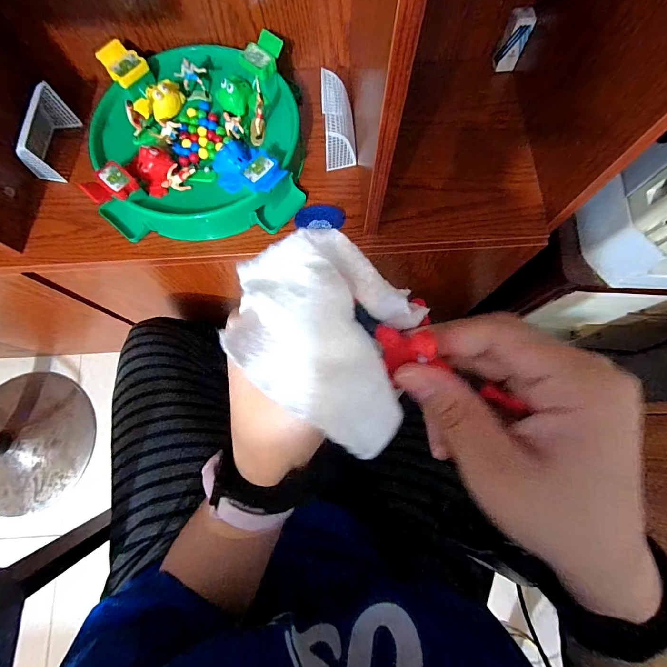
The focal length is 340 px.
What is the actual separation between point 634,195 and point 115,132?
723mm

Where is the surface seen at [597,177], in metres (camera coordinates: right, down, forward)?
(0.310, -0.182, 0.405)

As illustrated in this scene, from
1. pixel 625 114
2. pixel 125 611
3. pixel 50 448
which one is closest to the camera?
pixel 125 611

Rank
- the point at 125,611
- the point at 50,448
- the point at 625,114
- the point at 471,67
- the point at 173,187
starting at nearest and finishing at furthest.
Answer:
the point at 125,611, the point at 625,114, the point at 173,187, the point at 471,67, the point at 50,448

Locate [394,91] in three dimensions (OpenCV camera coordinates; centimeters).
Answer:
(4.9, -19.6, 28.0)

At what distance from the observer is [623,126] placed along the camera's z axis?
0.366 metres

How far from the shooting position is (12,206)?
0.507 meters

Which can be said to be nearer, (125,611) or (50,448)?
(125,611)

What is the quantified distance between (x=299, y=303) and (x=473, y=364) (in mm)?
77

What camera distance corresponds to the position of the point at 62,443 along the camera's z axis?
36.58 inches

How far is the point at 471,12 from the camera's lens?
0.501 meters

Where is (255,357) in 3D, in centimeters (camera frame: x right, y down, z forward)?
(-2.9, 0.9, 12.5)

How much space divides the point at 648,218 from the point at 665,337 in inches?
26.27

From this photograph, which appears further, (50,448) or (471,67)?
(50,448)

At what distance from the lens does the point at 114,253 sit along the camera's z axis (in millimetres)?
496

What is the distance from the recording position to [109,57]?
0.492m

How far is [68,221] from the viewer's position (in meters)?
0.503

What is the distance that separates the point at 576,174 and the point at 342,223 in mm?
305

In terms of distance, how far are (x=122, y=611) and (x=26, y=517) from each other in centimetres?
113.6

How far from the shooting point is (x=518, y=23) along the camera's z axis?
0.504 meters

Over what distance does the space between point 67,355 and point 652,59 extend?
4.361 ft

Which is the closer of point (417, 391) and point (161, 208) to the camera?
point (417, 391)

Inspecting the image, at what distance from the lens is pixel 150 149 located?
0.464 metres
